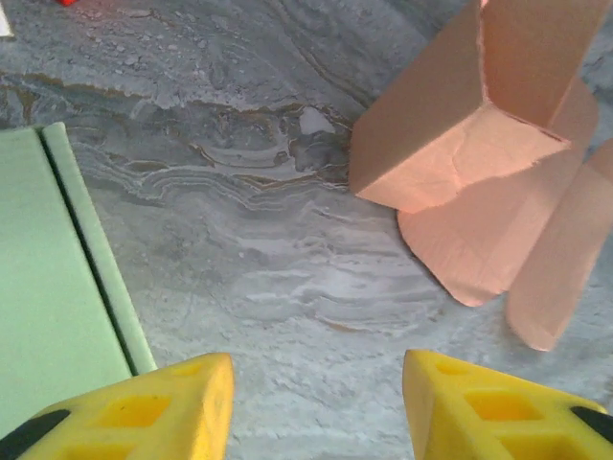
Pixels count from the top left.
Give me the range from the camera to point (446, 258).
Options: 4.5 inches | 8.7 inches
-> 8.7 inches
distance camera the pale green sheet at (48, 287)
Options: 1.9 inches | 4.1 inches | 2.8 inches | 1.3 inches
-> 4.1 inches
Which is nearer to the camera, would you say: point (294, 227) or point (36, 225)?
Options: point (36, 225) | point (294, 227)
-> point (36, 225)
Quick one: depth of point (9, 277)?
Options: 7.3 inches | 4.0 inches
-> 4.0 inches
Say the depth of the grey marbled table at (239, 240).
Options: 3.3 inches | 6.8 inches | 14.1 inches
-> 6.8 inches
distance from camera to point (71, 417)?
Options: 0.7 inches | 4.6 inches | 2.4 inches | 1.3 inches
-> 2.4 inches
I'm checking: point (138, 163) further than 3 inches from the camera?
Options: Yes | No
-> Yes
